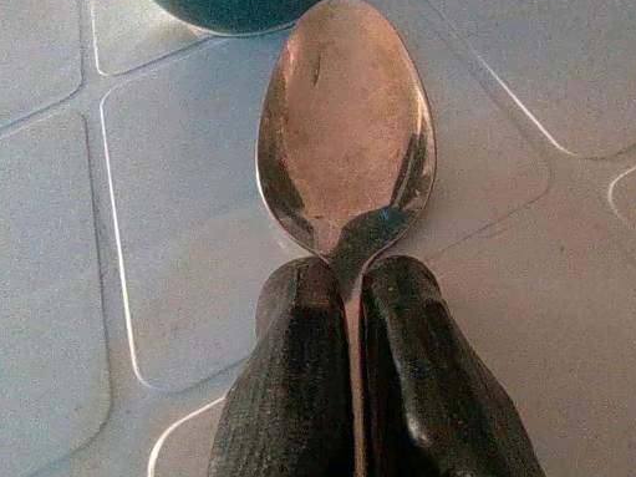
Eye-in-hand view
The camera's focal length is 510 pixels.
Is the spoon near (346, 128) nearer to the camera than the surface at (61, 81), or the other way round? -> The spoon near (346, 128) is closest.
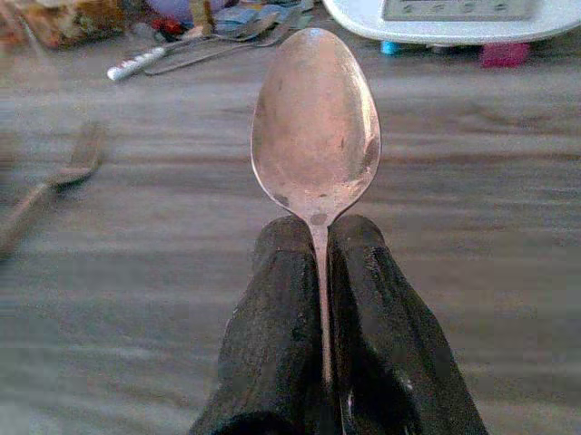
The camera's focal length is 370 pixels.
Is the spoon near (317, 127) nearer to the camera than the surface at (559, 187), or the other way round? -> The spoon near (317, 127) is closest.
